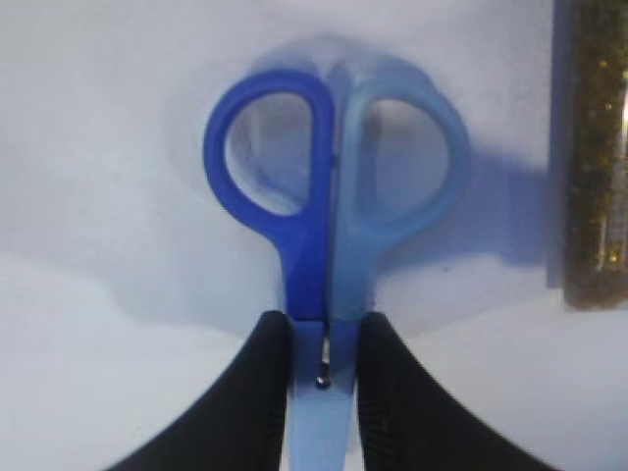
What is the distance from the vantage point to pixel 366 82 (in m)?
0.096

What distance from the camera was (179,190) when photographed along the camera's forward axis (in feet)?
0.365

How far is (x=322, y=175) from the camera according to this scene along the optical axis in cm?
9.9

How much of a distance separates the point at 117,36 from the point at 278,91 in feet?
0.111

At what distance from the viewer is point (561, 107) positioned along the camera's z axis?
9.8 cm

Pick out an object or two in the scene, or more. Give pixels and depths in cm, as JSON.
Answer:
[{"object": "blue scissors", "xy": [329, 196], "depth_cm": 10.1}]

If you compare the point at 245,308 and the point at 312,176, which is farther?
the point at 245,308

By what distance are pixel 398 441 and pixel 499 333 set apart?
2.67 inches

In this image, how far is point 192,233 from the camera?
116 millimetres

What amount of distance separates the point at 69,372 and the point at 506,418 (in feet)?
0.415

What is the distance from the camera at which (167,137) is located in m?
0.105

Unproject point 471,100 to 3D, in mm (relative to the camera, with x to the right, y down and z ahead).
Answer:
(32, -24, 99)

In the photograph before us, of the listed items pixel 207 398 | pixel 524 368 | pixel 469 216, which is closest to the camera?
pixel 207 398

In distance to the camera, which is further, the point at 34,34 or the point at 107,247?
the point at 107,247

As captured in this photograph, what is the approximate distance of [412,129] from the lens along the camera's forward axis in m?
0.099

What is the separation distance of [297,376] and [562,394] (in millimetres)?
76

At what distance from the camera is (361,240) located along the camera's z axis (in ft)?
0.346

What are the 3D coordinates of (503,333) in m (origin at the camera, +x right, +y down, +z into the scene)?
(0.049, 0.030, 0.126)
